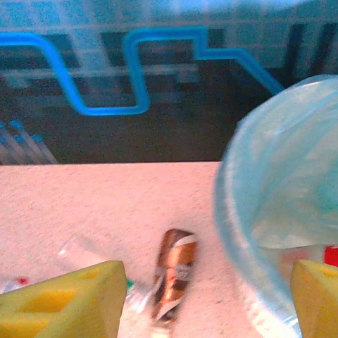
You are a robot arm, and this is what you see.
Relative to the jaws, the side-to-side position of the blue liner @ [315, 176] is 156 mm to the right.
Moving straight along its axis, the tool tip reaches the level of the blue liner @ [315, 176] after 280 mm.
